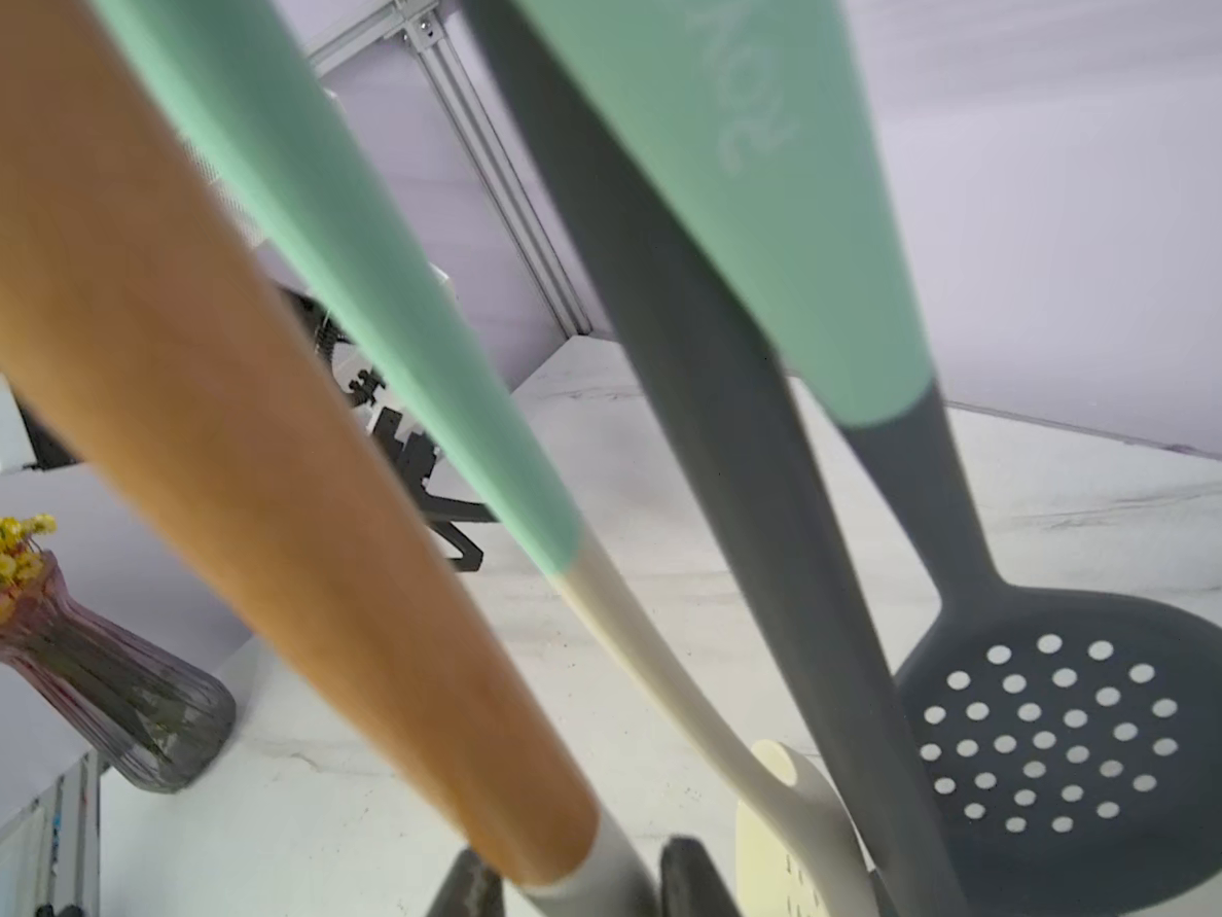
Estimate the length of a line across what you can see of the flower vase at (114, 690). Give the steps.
True size ≈ 20.4 cm
Edge pixels: (11, 612), (210, 762)
Size in the image = √((210 − 11)² + (762 − 612)²) = 249 px
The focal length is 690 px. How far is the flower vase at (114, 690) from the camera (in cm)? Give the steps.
Distance from the camera = focal length × true size ÷ size in the image = 690 × 20.4 ÷ 249 = 56.5 cm
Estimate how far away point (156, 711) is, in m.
0.619
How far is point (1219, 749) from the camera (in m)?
0.176
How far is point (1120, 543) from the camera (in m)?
0.378
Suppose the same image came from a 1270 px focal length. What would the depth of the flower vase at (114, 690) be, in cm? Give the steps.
Distance from the camera = focal length × true size ÷ size in the image = 1270 × 20.4 ÷ 249 = 104.0 cm
